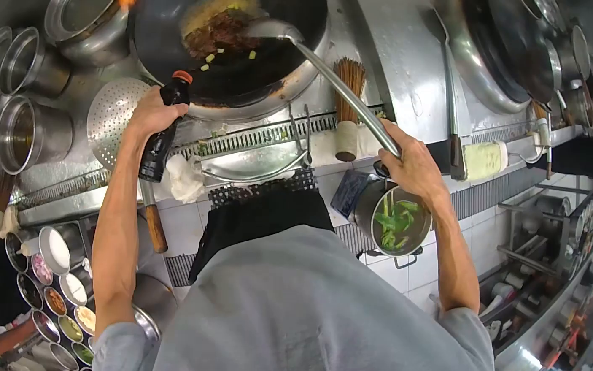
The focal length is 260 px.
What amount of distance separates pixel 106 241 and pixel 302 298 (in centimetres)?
26.4

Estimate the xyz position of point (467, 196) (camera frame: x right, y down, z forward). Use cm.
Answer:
(119.5, 7.6, 150.4)

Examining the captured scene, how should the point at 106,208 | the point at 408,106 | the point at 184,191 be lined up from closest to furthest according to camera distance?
the point at 106,208
the point at 184,191
the point at 408,106

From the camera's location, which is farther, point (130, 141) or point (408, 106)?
point (408, 106)

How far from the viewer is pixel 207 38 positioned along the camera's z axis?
543 millimetres

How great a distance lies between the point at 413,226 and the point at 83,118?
4.035 ft

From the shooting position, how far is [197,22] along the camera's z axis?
53.4 cm

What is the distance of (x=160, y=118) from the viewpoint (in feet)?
1.147

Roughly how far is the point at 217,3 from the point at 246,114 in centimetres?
32.2

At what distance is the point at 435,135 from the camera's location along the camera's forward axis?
647mm

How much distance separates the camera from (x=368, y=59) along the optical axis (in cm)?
66.2

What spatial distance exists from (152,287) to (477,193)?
220.9cm

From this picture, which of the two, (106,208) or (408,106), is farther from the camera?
(408,106)

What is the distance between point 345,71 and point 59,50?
866mm

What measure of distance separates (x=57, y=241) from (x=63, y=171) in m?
0.252

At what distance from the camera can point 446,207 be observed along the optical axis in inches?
12.84

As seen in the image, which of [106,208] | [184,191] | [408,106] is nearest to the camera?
[106,208]

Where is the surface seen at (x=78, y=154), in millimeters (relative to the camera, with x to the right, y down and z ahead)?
(-691, -104, 608)

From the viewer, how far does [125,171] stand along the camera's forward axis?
0.305 metres

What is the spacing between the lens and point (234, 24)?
0.547 meters

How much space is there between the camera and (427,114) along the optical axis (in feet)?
2.100

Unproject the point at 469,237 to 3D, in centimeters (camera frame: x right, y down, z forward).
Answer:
(119.7, 34.2, 145.7)
